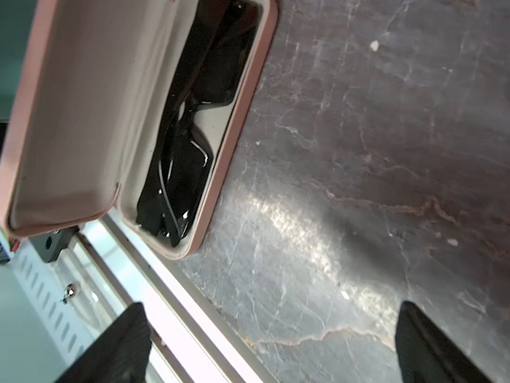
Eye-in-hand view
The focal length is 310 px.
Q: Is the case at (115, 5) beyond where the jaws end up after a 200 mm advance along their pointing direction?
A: No
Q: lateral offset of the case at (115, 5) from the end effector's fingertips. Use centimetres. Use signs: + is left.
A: 8.8
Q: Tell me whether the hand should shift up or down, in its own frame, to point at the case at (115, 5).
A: up
